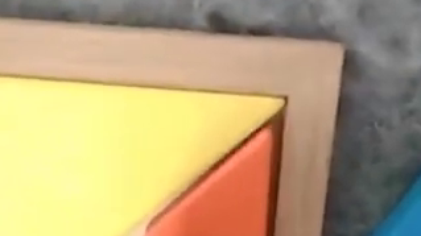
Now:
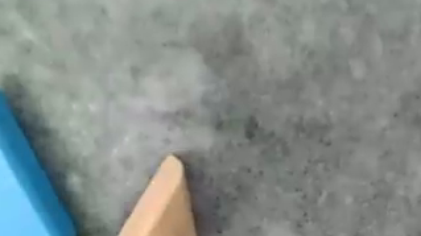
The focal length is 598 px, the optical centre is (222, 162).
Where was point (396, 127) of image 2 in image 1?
out of view
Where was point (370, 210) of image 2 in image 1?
out of view
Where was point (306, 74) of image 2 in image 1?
out of view
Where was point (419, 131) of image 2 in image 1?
out of view
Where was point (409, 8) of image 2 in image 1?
out of view
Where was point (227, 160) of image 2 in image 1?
out of view
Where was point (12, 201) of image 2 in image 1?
out of view
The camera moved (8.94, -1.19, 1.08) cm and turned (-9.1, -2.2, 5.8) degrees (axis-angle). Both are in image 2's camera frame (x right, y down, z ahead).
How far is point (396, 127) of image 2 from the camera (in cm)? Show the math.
Same point in image 1: out of view, so can't triangulate
Depth ~ 11.1 cm
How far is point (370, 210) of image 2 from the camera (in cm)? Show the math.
Same point in image 1: out of view, so can't triangulate
Depth ~ 11.9 cm
